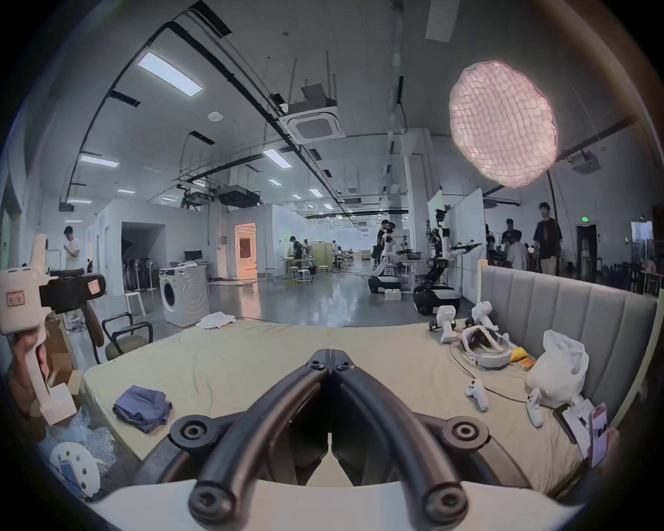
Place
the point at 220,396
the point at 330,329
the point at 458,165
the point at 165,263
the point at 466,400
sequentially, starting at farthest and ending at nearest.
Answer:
the point at 458,165
the point at 165,263
the point at 330,329
the point at 220,396
the point at 466,400

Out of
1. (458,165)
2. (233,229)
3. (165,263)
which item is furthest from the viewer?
(233,229)

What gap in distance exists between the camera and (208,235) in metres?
6.969

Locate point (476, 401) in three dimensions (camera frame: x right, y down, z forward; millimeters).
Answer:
(451, 424, 403)

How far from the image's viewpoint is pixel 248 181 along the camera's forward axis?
23.246 ft

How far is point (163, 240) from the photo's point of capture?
5.323 m

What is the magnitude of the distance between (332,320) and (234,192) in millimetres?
5934

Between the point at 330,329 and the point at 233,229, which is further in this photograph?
the point at 233,229

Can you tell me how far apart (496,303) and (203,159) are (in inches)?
362.28

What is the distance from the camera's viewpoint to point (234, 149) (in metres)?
5.883

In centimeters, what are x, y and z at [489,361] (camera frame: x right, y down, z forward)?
(60.3, 36.8, 53.3)

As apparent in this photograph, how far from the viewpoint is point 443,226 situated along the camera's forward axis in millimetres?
2516

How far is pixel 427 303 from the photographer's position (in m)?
2.484

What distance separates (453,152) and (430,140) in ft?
4.481

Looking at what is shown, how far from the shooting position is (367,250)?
757.4 cm

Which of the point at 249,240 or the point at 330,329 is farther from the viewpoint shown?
the point at 249,240

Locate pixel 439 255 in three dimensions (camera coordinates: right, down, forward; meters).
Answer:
(1.556, -0.151, 2.583)

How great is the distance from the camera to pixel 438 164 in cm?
615.6

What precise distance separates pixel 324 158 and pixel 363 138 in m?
2.056

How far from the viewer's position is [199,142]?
498.7 centimetres

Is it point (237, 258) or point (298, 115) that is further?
point (237, 258)

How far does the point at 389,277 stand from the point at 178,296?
3906 millimetres

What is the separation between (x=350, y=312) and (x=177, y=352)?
2.584 meters
